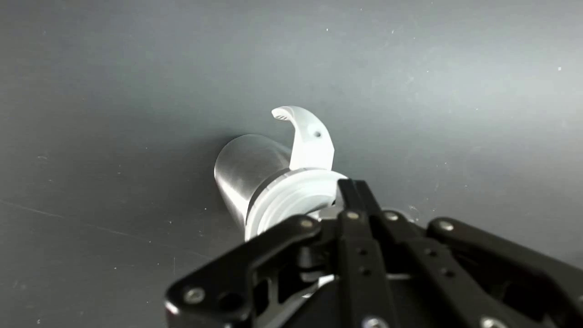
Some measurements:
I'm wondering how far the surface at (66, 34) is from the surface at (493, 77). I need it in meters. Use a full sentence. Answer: The distance separating the surface at (493, 77) and the surface at (66, 34) is roughly 0.585 m.
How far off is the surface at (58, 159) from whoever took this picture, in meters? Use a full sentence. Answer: Relative to the camera, the surface at (58, 159) sits at a depth of 0.375 m.
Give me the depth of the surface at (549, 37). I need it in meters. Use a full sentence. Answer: From where the picture was taken, the surface at (549, 37) is about 0.551 m away.
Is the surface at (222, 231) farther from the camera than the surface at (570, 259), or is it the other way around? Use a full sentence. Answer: Between the surface at (222, 231) and the surface at (570, 259), the object deeper in the scene is the surface at (570, 259).
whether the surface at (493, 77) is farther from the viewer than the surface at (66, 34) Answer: yes
